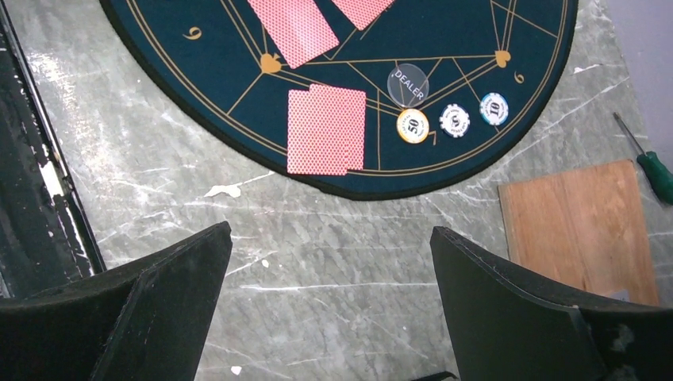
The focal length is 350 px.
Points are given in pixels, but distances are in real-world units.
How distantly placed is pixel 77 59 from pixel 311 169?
23.8 centimetres

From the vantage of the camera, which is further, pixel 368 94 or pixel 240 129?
pixel 368 94

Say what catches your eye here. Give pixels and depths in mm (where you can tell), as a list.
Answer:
- wooden board [583, 223]: 445 mm
- clear dealer button [408, 83]
- screwdriver [655, 171]: 481 mm

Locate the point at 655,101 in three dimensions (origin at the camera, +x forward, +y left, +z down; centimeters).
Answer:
(47.7, -43.8, -12.1)

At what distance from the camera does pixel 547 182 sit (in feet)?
1.422

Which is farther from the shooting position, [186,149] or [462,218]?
[462,218]

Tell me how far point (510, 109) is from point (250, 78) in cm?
31.7

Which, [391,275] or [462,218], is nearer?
[391,275]

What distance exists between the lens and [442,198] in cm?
40.6

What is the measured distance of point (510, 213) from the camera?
0.418 meters

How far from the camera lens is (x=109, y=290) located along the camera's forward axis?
76mm

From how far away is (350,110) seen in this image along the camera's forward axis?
14.81 inches

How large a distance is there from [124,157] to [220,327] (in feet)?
0.609

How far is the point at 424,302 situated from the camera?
394 millimetres

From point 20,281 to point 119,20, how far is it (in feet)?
0.817

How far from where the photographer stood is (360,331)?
1.220ft

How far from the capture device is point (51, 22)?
31.0 cm

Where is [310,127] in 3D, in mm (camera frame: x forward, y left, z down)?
(363, 34, -64)
